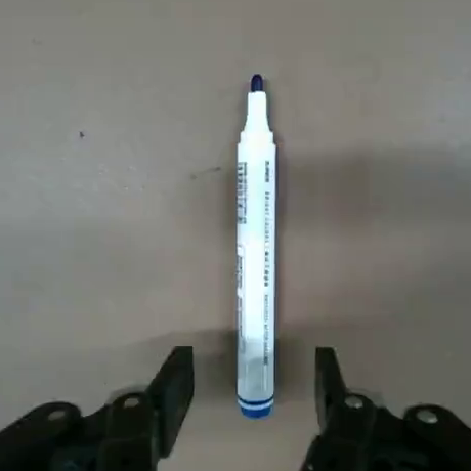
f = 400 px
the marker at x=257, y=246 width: 1.5 centimeters
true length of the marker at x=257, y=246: 13.8 centimeters
